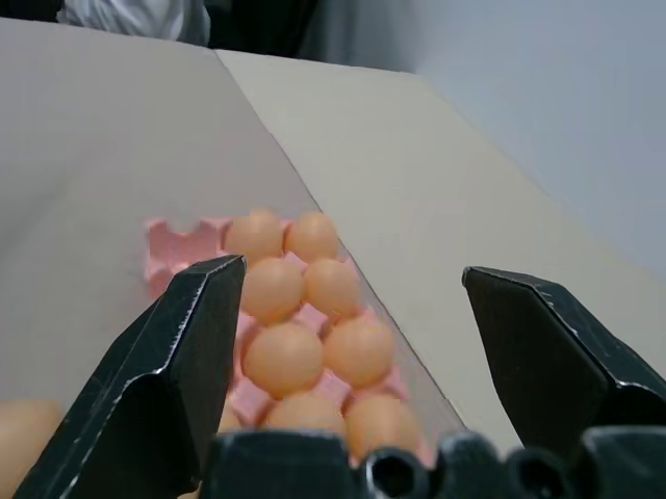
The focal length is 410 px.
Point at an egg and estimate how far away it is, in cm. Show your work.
Location: (283, 363)
Edges: (255, 339), (316, 381)
Size in the image = √((316 - 255)² + (381 - 339)²) = 74 px
True size ≈ 4.0 cm
Depth = focal length × true size / size in the image = 410 × 4.0 / 74 = 22.2 cm
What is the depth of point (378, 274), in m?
0.352
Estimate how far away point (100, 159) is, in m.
0.350
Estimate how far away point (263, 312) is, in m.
0.239
